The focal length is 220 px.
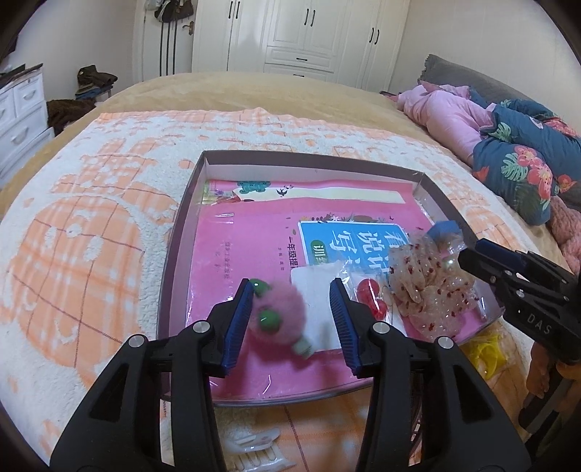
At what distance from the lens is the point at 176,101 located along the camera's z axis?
48.9 cm

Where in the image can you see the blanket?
[91, 236]

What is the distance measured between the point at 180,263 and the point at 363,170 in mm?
232

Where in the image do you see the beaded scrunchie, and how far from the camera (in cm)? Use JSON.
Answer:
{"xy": [429, 291], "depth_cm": 14.7}

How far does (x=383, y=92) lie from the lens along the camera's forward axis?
1902 millimetres

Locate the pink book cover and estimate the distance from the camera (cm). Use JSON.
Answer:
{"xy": [247, 247], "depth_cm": 18.4}

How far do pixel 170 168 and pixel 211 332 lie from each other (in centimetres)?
24.5

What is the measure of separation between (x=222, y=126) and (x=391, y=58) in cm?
287.4

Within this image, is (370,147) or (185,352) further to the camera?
(370,147)

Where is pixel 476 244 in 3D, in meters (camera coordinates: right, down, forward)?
(0.183, 0.013, 0.163)

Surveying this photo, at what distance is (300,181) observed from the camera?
260 millimetres

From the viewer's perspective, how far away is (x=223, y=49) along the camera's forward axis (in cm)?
169.5

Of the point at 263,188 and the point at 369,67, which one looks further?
the point at 369,67

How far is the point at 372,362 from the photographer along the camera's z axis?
0.061m

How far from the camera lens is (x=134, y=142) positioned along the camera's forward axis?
11.38 inches

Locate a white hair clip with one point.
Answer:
(254, 447)

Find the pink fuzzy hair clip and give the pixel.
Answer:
(280, 316)

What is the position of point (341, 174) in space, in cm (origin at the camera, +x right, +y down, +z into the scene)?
(6.3, -7.0, 26.3)

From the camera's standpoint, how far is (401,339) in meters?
0.067

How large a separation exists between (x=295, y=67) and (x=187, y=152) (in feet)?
7.943

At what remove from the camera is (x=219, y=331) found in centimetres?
7.6

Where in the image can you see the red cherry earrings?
(370, 300)

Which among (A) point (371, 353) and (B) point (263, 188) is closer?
(A) point (371, 353)
